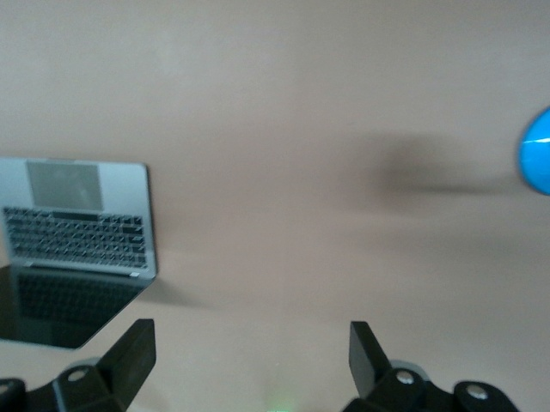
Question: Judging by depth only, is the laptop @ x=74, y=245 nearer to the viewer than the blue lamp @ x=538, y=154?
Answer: no

